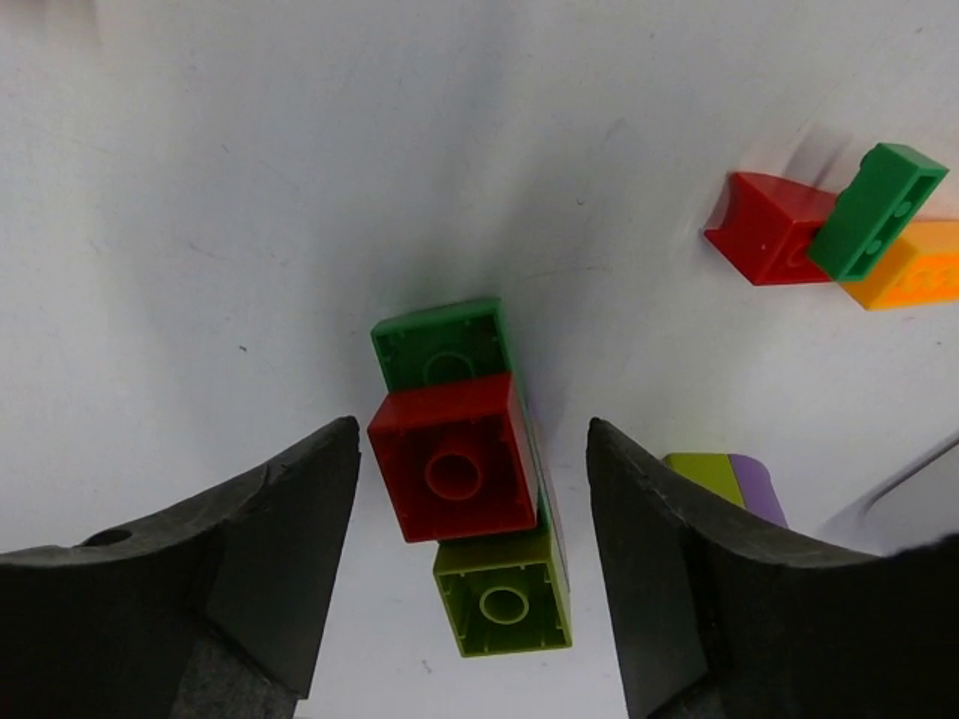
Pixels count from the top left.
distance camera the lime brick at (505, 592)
163 millimetres.
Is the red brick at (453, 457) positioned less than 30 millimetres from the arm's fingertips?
Yes.
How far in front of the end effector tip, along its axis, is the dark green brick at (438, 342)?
13 millimetres.
